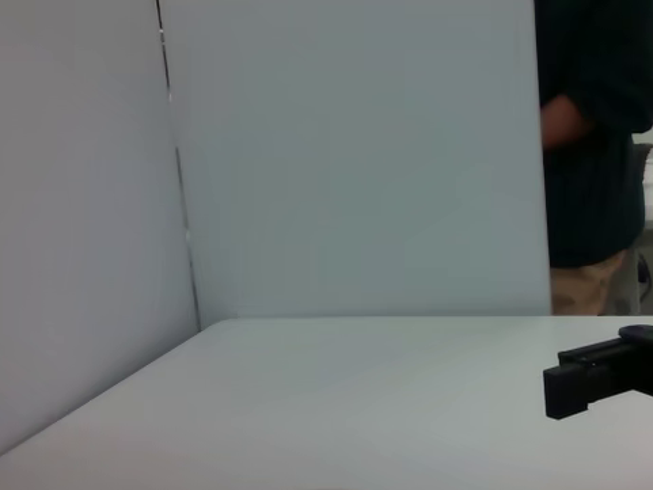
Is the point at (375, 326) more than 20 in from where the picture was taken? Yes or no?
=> Yes
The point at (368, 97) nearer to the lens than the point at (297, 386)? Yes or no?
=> No
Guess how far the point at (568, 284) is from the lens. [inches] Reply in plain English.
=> I'd estimate 57.6 in.
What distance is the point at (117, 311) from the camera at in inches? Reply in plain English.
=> 30.0 in, roughly.
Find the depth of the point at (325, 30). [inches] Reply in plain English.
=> About 32.6 in.
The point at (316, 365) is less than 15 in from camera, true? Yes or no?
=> No
